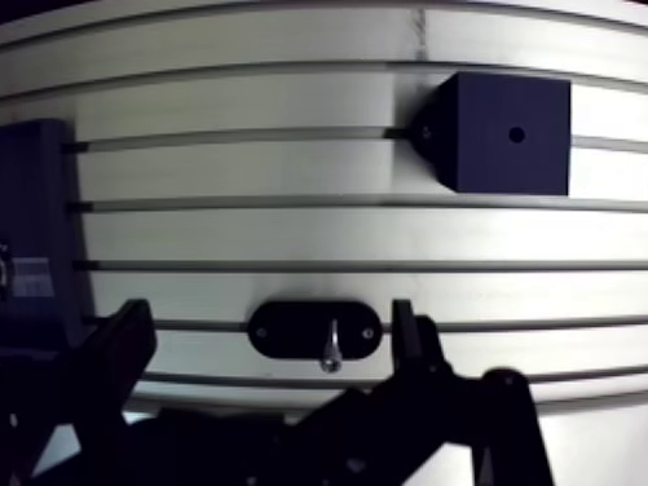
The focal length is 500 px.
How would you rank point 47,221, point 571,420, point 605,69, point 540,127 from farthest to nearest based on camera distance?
point 571,420
point 47,221
point 605,69
point 540,127

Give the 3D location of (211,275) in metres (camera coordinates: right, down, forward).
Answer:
(-0.089, 0.026, 0.385)

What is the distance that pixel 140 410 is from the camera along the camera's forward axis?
0.40m

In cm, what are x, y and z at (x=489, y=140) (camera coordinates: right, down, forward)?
(9.8, -6.2, 28.1)

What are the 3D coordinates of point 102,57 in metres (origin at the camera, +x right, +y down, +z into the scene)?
(-0.182, -0.151, 0.355)

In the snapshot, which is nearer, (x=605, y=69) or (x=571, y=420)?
(x=605, y=69)

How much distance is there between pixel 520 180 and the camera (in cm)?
28.4

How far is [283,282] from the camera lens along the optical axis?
0.38 metres

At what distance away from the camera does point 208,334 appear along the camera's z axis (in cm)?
39.5

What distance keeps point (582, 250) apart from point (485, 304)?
92 millimetres

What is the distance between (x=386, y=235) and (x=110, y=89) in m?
0.25

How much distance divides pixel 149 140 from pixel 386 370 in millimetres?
266

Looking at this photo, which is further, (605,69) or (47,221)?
(47,221)

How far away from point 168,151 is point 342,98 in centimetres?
13.8

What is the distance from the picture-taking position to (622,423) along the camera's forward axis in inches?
14.94

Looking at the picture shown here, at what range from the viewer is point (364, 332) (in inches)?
14.72

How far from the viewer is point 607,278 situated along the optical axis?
1.188 ft

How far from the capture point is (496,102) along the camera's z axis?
276 mm

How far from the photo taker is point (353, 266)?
0.38 meters

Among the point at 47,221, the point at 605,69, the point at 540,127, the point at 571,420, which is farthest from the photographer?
the point at 571,420

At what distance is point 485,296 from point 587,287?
0.09 meters

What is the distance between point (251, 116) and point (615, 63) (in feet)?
0.95
